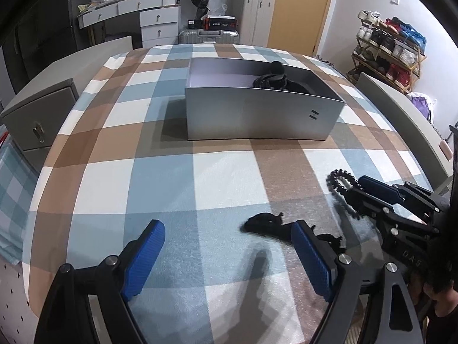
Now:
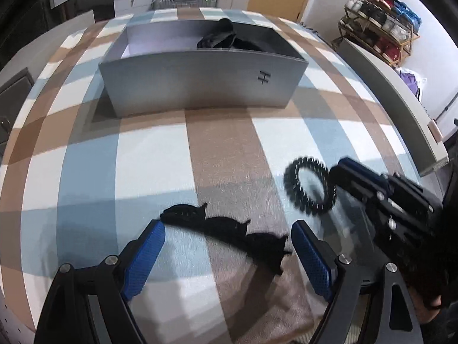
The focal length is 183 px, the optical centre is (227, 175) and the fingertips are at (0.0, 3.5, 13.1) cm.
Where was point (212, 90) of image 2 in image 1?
[273, 124]
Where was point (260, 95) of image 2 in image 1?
[309, 130]
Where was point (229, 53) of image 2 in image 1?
[289, 94]
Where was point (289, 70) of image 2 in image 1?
[331, 109]
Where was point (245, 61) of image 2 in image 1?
[301, 101]
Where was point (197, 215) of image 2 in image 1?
[274, 223]
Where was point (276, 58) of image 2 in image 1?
[323, 99]
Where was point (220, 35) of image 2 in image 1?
[274, 77]
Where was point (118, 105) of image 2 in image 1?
[193, 129]
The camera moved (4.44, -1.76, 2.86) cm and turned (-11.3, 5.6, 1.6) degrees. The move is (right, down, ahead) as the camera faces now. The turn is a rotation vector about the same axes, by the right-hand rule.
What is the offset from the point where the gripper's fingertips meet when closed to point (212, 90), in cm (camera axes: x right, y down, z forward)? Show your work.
In image 1: (273, 124)
Lens distortion: too large to triangulate
Depth by eye: about 15.1 cm
Right of the camera: about -1.4 cm
Down from the camera: about -7.5 cm
From the fingertips = (right, down, depth) - fingertips = (-1.4, -7.5, 15.1) - (0.0, 3.5, 13.1) = (-1.4, -11.0, 2.0) cm
Would the fingertips close on that exact spot? no
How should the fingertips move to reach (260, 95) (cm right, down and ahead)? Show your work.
In image 1: (309, 130)
Lens distortion: too large to triangulate
Depth by eye: about 16.6 cm
Right of the camera: about 3.2 cm
Down from the camera: about -7.8 cm
From the fingertips = (right, down, depth) - fingertips = (3.2, -7.8, 16.6) - (0.0, 3.5, 13.1) = (3.2, -11.3, 3.5) cm
Would the fingertips close on that exact spot? no
